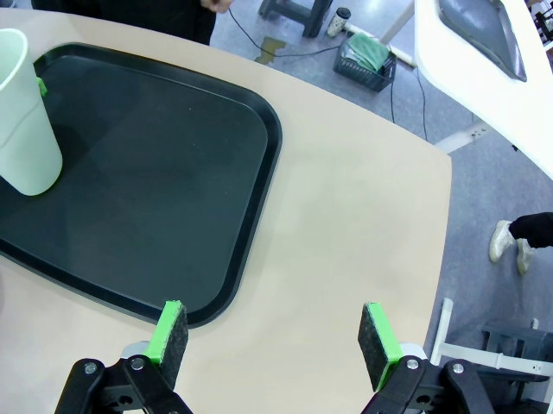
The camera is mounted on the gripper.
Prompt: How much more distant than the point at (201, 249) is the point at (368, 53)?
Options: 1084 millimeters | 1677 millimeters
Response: 1084 millimeters

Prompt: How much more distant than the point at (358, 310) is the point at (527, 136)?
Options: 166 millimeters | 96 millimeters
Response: 166 millimeters

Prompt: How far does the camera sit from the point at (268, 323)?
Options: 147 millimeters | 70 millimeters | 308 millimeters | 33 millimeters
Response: 308 millimeters

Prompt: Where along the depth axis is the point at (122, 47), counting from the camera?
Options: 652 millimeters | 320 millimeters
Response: 320 millimeters

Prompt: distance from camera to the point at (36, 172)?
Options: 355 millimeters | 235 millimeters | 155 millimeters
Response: 235 millimeters

